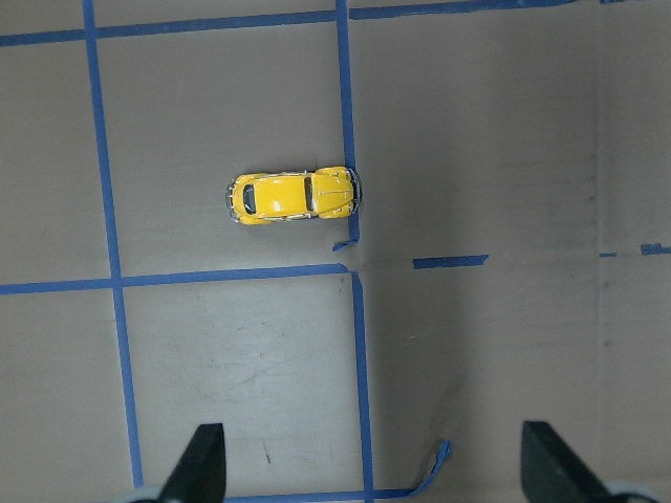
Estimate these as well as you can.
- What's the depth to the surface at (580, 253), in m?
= 0.480
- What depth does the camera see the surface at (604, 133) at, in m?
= 0.467
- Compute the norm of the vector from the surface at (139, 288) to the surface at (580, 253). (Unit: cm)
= 44.3
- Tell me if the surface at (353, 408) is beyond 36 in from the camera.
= No
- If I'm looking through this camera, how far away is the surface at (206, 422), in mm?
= 506
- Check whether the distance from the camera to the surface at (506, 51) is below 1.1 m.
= Yes
